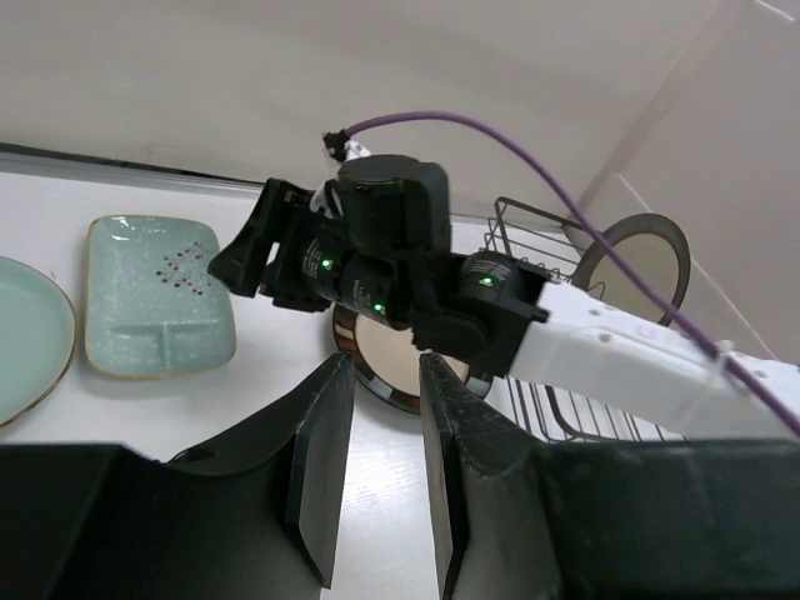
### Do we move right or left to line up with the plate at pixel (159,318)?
Left.

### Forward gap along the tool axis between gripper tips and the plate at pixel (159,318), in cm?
22.6 cm along the approach axis.

